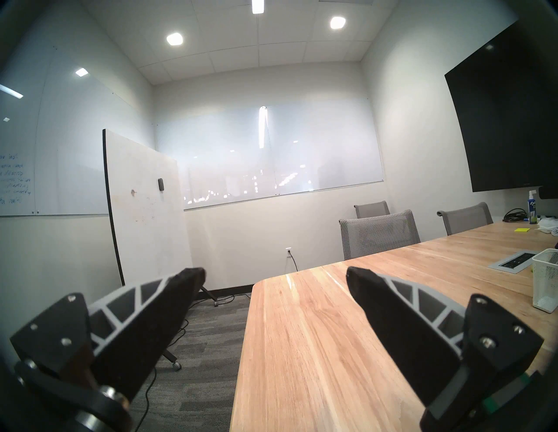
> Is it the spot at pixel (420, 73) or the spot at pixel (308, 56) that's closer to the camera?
the spot at pixel (420, 73)
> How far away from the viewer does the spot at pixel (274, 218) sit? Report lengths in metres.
2.74 metres
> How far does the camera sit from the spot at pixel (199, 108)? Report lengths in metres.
2.70 metres
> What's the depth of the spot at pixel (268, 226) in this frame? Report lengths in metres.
2.73 metres
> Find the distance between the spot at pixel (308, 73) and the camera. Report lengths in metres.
2.78 metres
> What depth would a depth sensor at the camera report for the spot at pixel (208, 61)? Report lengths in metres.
2.43 metres
